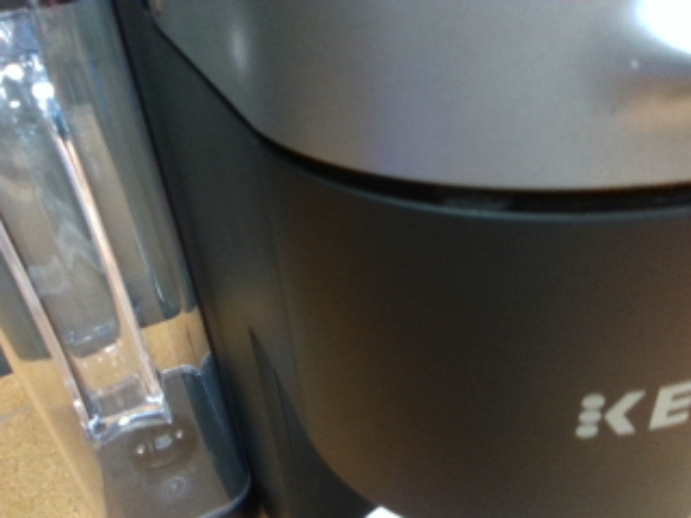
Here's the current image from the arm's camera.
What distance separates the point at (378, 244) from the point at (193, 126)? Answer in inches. 3.2
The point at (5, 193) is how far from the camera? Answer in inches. 6.8
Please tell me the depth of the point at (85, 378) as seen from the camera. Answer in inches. 8.3
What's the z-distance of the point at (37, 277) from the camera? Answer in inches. 7.4
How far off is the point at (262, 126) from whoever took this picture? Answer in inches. 4.2
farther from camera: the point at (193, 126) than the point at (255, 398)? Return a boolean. False
